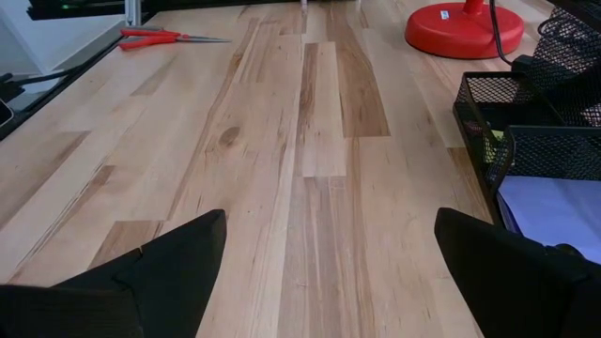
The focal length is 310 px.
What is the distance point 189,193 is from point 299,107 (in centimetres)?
14.5

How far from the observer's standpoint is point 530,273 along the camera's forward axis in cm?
6.7

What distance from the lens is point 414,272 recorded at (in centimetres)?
18.3

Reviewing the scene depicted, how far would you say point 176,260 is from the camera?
0.073 metres

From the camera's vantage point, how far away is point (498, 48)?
35.5 cm

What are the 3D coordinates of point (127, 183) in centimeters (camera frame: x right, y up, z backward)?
(-15.2, -1.1, -25.8)

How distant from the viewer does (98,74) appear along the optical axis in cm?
41.8

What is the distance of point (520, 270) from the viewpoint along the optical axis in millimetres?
70

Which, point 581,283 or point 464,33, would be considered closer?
point 581,283

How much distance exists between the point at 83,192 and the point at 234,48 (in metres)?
0.293

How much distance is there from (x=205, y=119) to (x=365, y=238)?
0.211 m

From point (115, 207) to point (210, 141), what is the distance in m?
0.098

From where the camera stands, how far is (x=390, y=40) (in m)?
0.434

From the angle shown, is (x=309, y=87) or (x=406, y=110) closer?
(x=406, y=110)

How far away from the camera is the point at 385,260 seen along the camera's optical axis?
0.190 meters

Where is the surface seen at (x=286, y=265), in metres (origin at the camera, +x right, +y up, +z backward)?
(-0.012, -0.060, -0.193)

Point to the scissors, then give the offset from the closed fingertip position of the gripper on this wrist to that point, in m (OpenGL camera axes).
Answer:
[169,37], offset (-0.230, 0.233, -0.376)

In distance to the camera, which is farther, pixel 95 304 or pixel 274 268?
pixel 274 268
